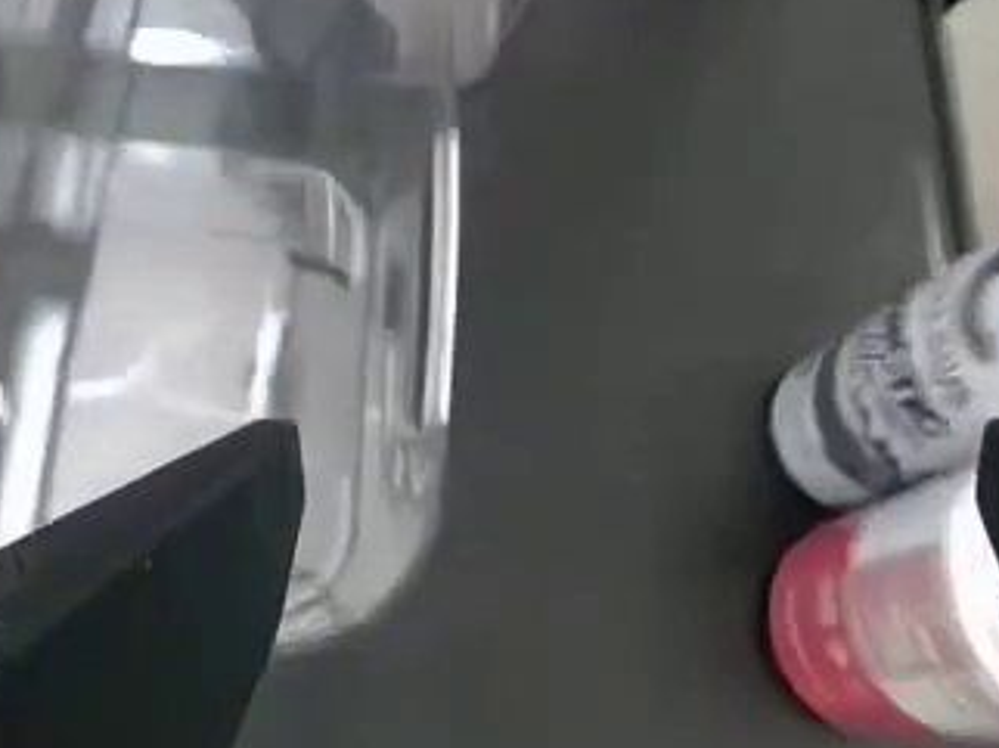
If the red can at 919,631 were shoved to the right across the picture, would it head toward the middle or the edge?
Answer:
the edge
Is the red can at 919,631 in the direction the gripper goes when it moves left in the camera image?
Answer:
no
